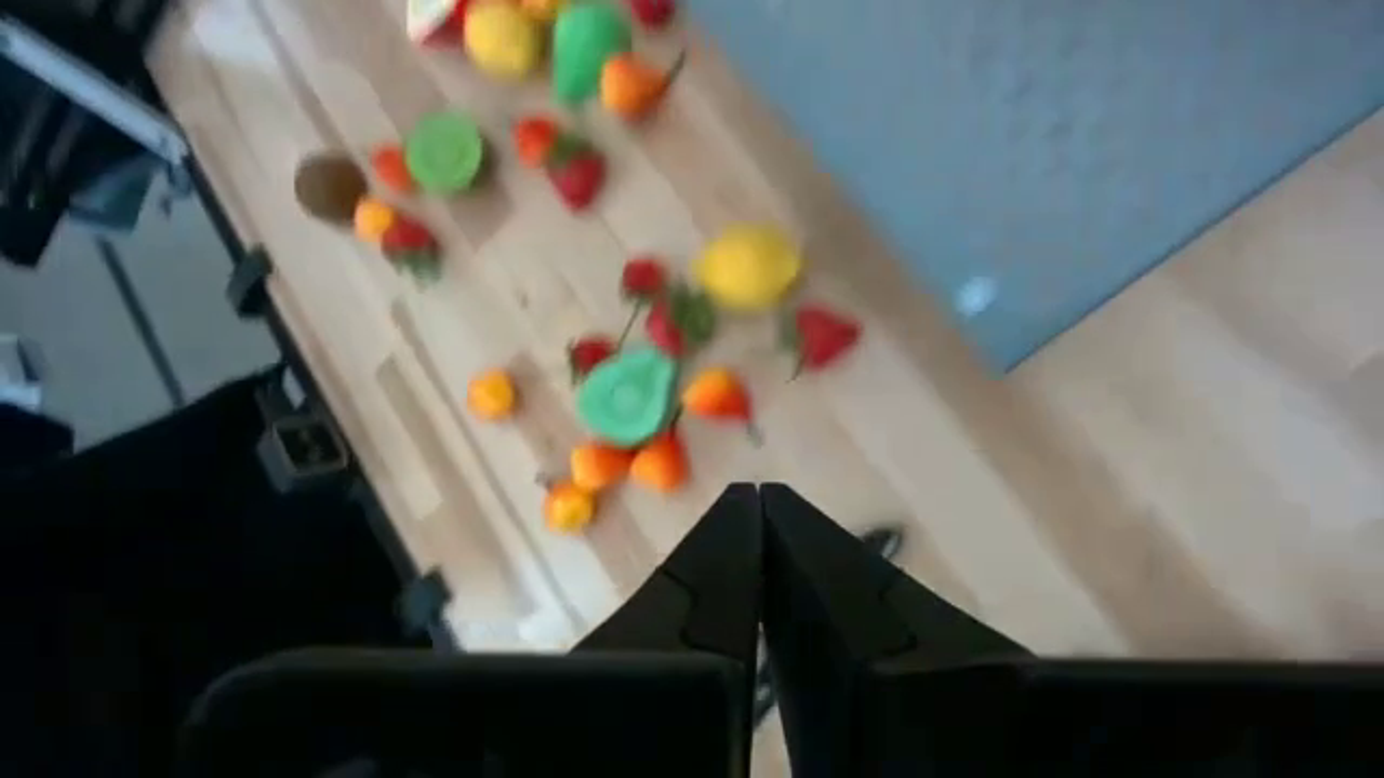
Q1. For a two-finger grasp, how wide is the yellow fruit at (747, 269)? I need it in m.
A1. 0.047 m

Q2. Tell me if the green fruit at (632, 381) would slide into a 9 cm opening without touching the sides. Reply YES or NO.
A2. YES

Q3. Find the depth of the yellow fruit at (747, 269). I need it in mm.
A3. 344 mm

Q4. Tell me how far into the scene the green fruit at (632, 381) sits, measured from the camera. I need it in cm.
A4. 39.2 cm

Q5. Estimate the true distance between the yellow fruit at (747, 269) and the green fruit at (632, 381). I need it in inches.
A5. 3.7 in

